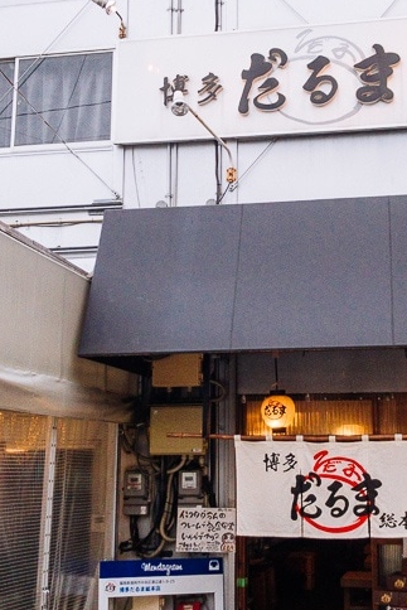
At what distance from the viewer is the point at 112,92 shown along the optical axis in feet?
34.5

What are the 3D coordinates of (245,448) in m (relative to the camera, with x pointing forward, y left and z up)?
(8.52, -0.44, -1.49)

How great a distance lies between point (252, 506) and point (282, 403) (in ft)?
3.78

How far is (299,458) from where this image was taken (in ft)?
27.7

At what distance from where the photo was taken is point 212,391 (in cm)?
965

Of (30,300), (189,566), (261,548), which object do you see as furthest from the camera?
(261,548)

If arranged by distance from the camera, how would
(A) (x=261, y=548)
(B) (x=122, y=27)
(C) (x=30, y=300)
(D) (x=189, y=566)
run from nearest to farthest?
(C) (x=30, y=300)
(D) (x=189, y=566)
(B) (x=122, y=27)
(A) (x=261, y=548)

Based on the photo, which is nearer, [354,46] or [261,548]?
[354,46]

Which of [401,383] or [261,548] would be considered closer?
[401,383]

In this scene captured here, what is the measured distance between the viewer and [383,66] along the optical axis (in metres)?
9.58

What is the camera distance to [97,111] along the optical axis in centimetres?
1078

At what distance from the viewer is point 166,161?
10.3 meters

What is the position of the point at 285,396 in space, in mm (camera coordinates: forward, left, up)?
(8999, -912, -1011)

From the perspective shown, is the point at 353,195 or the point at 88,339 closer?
the point at 88,339

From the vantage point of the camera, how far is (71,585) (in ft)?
27.3

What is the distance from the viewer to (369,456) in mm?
8276

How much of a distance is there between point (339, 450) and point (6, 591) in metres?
3.46

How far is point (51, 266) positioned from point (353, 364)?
3.79m

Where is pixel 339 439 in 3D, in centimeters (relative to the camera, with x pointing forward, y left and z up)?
(840, -141, -139)

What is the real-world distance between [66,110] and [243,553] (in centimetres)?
611

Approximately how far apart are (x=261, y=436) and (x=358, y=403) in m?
1.48

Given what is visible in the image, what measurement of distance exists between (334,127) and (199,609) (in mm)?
5748

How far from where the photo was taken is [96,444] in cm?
911
